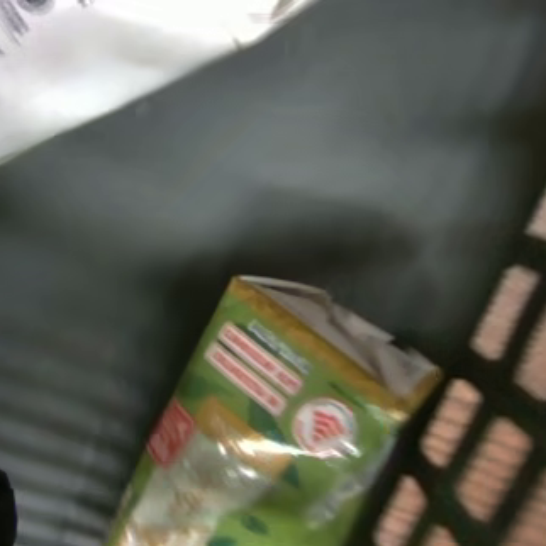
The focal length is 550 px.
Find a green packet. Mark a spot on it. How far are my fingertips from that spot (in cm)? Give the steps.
Where the fingertips would meet: at (267, 502), depth ≈ 9.5 cm
Green packet: at (299, 395), depth ≈ 15.1 cm
Ahead = object depth - fingertip depth = 15.1 - 9.5 = 5.6 cm
Right of the fingertips ≈ 0.8 cm
Down from the fingertips ≈ -0.9 cm
Total distance = sqrt(ahead^2 + right^2 + down^2) = sqrt(5.6^2 + 0.8^2 + (-0.9)^2) = 5.7 cm
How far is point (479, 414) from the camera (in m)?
0.159
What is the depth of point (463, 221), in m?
0.173
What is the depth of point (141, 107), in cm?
16.4
